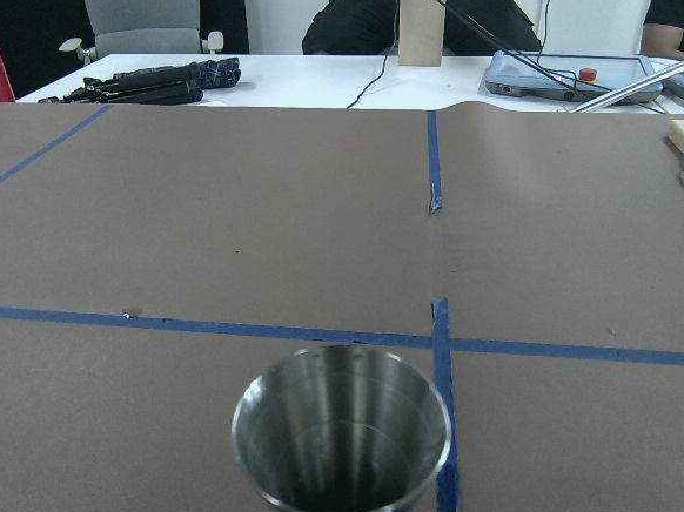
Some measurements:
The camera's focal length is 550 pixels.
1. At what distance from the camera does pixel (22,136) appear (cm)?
Looks like 60.5 cm.
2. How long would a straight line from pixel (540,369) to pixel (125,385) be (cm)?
Looks like 22.1 cm.
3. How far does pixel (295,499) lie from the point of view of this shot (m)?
I'd say 0.150 m.
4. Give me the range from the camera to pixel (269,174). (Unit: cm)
Estimated at 50.8 cm.
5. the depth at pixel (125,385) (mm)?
Its depth is about 290 mm.
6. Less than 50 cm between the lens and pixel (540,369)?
yes
